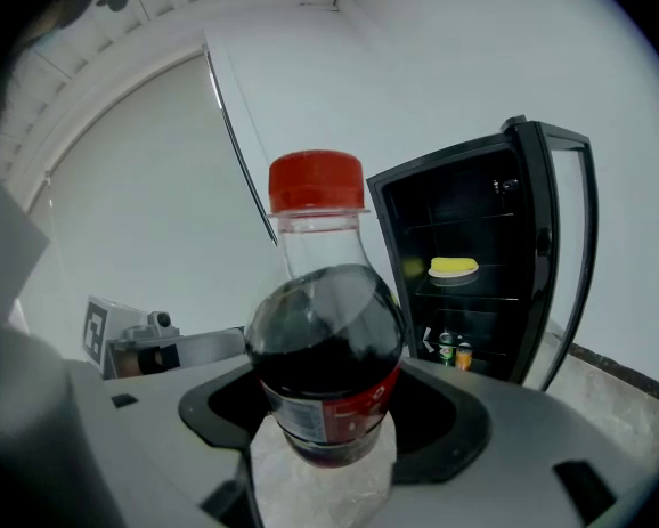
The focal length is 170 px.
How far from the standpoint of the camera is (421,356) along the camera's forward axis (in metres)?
0.575

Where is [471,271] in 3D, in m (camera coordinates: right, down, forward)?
(0.475, 0.022, 0.481)

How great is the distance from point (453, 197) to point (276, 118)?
85.1 centimetres

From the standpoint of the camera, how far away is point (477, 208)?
48.0 centimetres

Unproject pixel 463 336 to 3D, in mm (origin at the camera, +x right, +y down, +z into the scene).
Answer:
(643, 345, 661)

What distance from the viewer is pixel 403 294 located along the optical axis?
0.510 meters

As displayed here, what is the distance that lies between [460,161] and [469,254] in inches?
16.85

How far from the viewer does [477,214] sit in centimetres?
49.0

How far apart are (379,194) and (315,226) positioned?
44.8cm

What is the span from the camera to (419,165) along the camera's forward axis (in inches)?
13.11

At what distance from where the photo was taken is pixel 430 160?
1.020 ft

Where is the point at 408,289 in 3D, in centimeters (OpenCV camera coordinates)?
(24.8, 7.7, 50.6)

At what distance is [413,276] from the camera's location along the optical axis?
0.525 meters

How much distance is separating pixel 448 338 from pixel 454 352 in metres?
0.080

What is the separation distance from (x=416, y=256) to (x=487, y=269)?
288 mm

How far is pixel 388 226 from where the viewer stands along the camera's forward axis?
1.501 ft

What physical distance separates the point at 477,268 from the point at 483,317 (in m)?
0.284

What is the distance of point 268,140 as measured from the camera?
69.5 cm
